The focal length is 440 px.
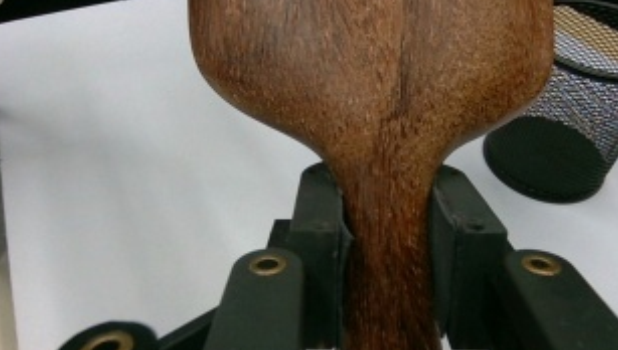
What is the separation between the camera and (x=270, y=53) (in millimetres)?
87

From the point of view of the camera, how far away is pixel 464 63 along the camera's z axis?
0.084 m

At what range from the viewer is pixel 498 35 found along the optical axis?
0.085m

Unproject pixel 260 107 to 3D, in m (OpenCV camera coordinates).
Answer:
(-0.010, -0.014, 0.089)

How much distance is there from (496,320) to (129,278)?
0.724ft

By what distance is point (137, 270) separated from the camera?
0.250 m

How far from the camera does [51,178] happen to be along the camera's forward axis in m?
0.300

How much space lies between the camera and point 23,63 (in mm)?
396

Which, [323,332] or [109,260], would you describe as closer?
[323,332]

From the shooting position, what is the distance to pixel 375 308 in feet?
0.268

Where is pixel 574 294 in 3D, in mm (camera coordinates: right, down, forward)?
(38, 17, 60)

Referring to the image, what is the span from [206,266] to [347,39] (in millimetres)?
194

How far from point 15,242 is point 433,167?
0.267 meters

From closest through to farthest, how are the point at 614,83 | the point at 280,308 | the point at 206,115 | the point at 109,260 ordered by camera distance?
the point at 280,308, the point at 614,83, the point at 109,260, the point at 206,115

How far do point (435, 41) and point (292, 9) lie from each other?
29 millimetres

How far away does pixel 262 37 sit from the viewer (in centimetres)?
8.7

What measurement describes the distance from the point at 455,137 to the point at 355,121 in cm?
2.1

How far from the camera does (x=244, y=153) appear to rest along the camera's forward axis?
31.1cm

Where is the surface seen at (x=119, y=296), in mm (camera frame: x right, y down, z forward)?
(-100, 64, 239)

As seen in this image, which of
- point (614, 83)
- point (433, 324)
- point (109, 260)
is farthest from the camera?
point (109, 260)

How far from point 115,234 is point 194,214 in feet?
0.150

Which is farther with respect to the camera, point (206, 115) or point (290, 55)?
point (206, 115)

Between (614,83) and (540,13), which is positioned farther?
(614,83)
